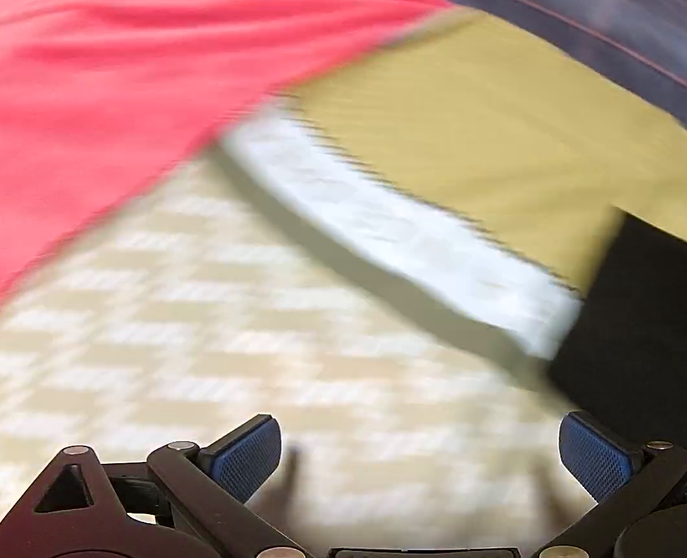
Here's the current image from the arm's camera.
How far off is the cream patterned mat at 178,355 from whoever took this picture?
20.2cm
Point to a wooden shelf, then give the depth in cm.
can't see any wooden shelf
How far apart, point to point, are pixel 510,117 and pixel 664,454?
29.1cm
